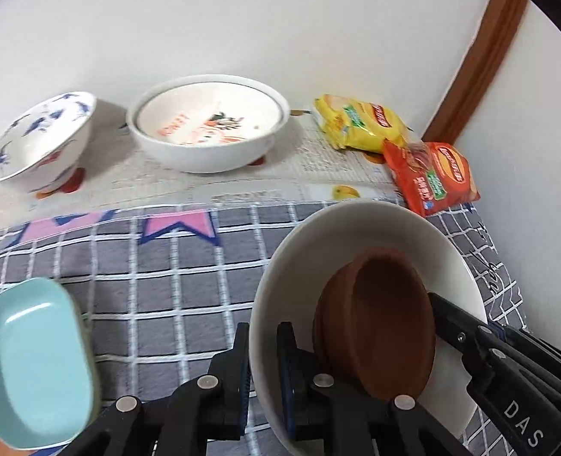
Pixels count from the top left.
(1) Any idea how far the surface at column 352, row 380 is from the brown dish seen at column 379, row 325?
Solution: 4.5 cm
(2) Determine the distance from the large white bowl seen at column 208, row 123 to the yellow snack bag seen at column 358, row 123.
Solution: 21.5 cm
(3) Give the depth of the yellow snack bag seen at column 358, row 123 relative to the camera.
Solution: 35.7 cm
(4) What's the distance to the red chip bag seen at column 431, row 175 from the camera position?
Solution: 32.0 cm
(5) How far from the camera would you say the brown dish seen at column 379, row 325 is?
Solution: 11.8 cm
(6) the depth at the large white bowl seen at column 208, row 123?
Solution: 34.9 cm
